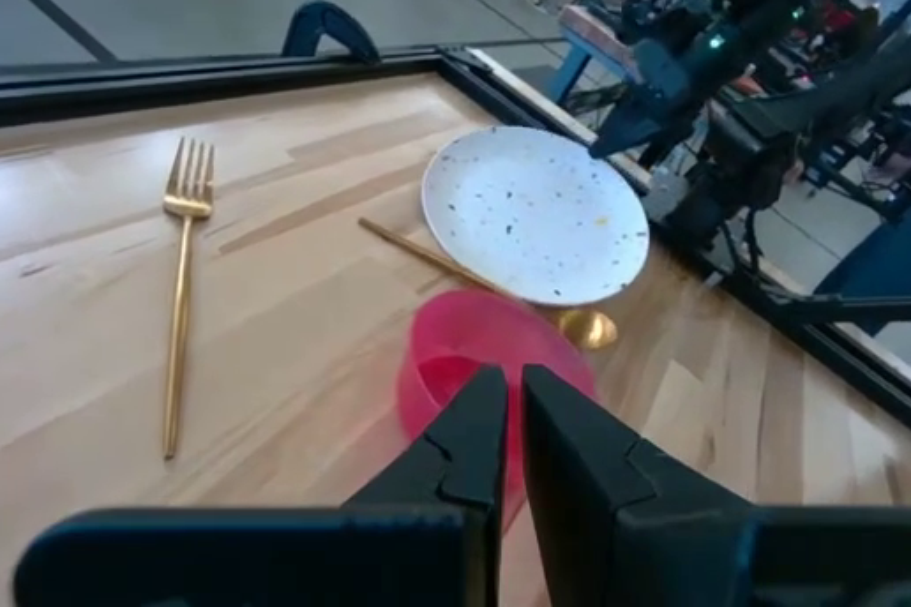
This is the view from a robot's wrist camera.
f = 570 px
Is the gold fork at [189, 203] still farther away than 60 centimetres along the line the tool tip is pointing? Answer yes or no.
no

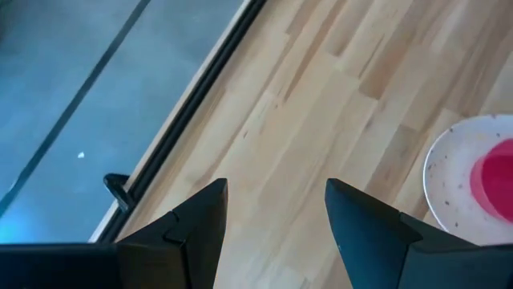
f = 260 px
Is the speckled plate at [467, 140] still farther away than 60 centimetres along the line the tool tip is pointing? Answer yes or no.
no

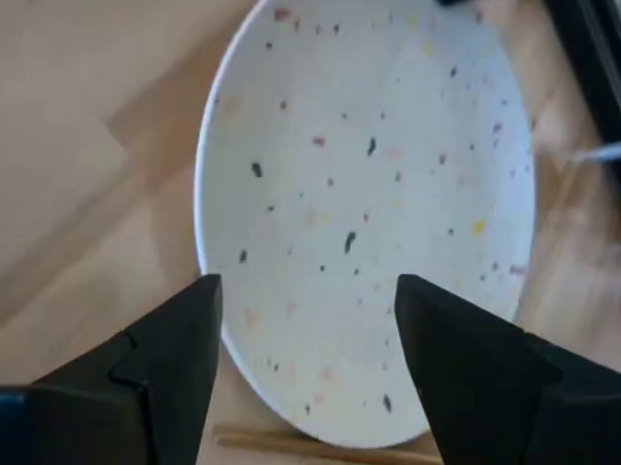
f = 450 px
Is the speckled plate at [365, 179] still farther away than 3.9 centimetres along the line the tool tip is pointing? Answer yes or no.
yes

